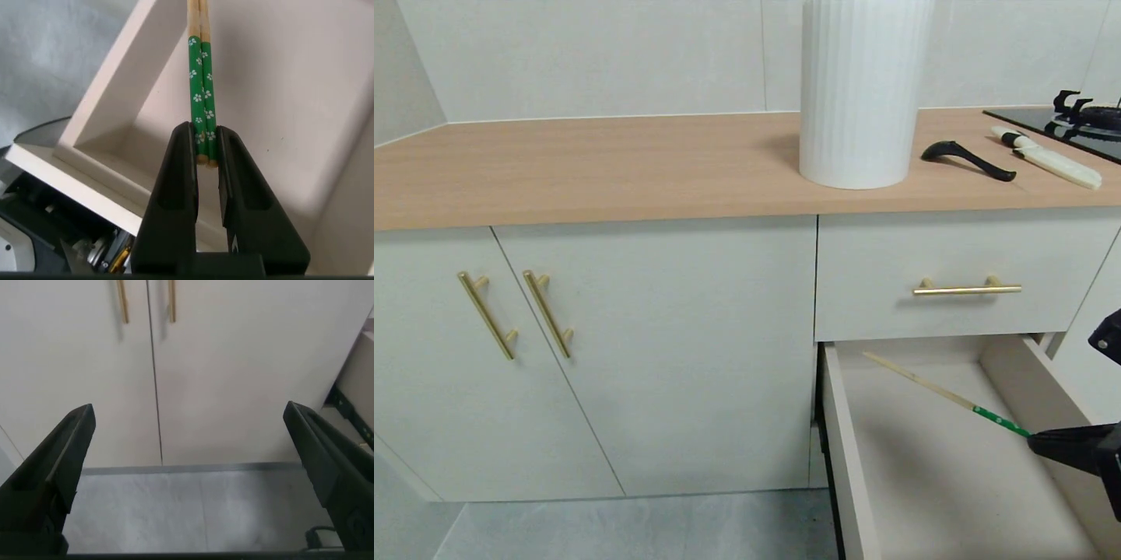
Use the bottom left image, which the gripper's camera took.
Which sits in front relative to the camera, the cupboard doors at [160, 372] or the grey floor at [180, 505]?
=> the cupboard doors
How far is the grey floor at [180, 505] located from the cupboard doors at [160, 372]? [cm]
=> 46.9 centimeters
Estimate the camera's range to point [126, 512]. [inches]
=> 31.1 inches
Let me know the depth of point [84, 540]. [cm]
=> 72.1 centimeters
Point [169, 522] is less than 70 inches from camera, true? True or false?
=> true
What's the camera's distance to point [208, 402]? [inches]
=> 24.3 inches
